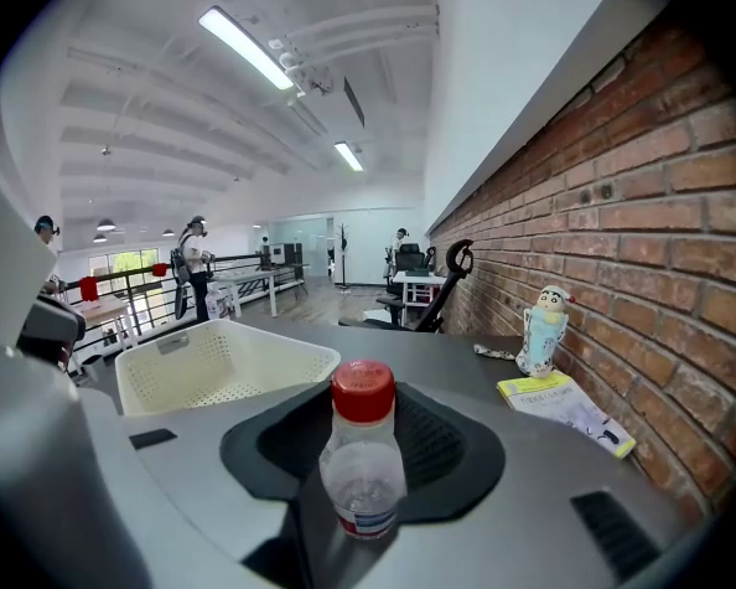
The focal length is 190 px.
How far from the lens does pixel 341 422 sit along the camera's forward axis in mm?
95

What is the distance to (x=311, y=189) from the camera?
4896 mm

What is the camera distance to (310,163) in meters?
4.109

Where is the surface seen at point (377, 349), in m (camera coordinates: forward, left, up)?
(0.543, -0.028, -0.162)

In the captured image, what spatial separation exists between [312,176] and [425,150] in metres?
3.308

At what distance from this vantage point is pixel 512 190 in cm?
62.7

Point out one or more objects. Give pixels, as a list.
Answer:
- small clear bottle [364, 468]

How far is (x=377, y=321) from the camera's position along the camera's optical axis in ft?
4.960

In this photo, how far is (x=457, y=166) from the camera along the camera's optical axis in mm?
1014

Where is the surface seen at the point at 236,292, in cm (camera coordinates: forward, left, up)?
(212.1, 170.7, 2.8)

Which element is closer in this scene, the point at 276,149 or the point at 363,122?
the point at 363,122

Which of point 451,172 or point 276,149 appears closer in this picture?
point 451,172

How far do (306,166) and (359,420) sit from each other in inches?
226.62

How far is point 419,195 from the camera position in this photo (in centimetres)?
435.9

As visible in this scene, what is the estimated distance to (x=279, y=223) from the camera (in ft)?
17.243

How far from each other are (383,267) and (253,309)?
333.4cm

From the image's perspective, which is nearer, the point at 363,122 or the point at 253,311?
the point at 363,122

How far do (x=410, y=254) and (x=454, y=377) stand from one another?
117.31 inches
